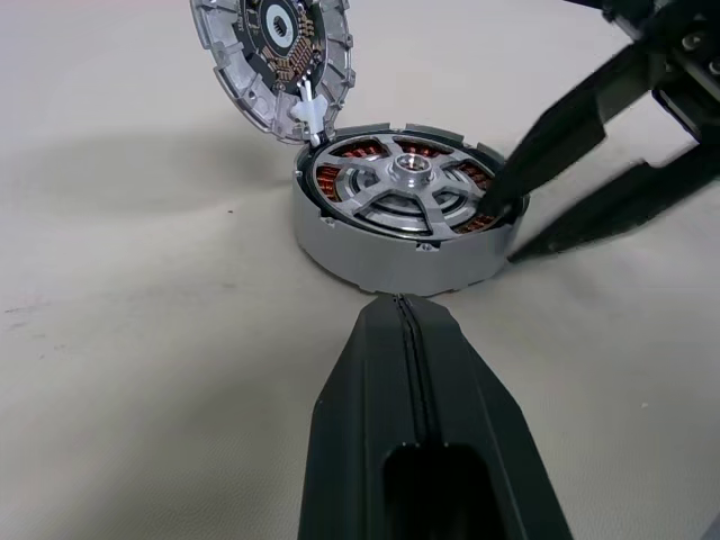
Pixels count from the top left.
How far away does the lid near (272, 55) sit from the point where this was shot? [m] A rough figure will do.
0.17m
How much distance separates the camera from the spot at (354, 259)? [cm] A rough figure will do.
16cm
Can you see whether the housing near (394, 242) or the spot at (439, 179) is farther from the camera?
The spot at (439, 179)
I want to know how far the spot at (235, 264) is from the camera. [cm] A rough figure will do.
17cm
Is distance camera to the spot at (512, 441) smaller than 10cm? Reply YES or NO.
YES
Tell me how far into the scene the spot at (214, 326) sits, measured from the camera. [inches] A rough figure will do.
6in
